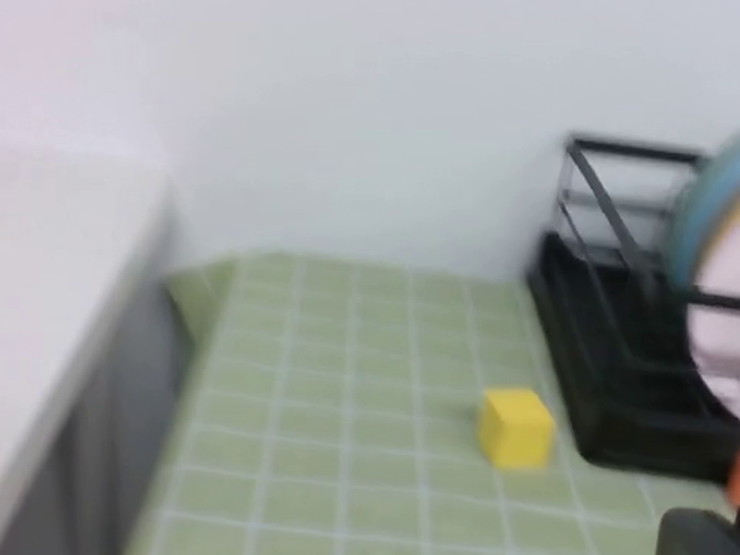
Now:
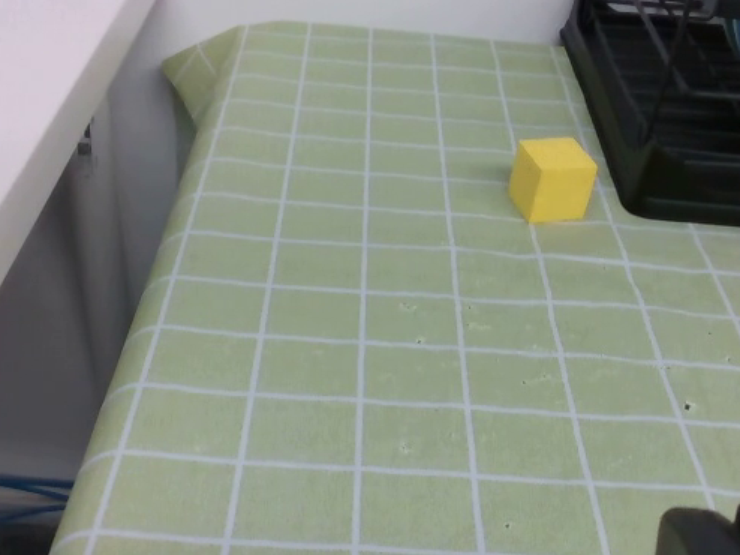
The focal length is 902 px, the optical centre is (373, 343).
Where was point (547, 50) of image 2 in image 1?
[513, 289]
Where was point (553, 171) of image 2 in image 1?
[514, 425]
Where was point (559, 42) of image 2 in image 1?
[524, 281]
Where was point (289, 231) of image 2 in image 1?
[274, 469]
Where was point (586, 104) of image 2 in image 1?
[547, 347]
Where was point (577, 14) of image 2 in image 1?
[540, 260]
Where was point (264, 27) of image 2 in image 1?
[259, 257]
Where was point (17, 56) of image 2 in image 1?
[36, 292]
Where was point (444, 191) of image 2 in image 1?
[417, 431]
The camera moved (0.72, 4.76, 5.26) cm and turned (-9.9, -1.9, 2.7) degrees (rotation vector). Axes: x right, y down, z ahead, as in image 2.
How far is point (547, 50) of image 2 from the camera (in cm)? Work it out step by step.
Same point in image 1: (513, 289)
Lens distortion: small
Corrected for the turn = (513, 289) rotated by (9.9, 1.9, -2.7) degrees = (541, 121)
Disparity in y = 121 − 50 = 71 px
Pixels from centre = 121 − 343 = -222 px
Depth = (focal length × move down − pixels from centre × move ahead) / disparity = (902 × 4.76 − (-222) × 5.26) / 71 = (4293.52 − (-1167.72)) / 71 = 5461.24 / 71 = 76.9 cm
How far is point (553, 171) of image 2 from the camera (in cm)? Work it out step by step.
Same point in image 1: (514, 425)
Lens distortion: small
Corrected for the turn = (514, 425) rotated by (9.9, 1.9, -2.7) degrees = (545, 261)
Disparity in y = 261 − 171 = 90 px
Pixels from centre = 261 − 343 = -82 px
Depth = (focal length × move down − pixels from centre × move ahead) / disparity = (902 × 4.76 − (-82) × 5.26) / 90 = (4293.52 − (-431.32)) / 90 = 4724.84 / 90 = 52.5 cm
